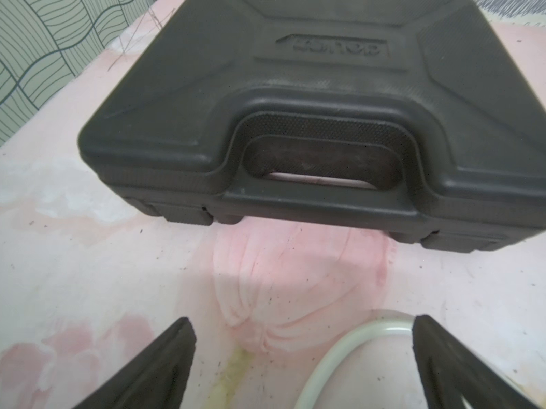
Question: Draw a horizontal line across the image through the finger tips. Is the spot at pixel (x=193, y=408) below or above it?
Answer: Below.

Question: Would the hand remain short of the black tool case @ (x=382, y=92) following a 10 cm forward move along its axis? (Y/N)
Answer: N.

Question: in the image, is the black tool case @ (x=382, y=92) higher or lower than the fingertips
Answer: Higher.

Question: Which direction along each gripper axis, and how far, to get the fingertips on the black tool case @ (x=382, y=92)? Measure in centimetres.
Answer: 3.9 cm right, 8.1 cm up, 6.3 cm forward.

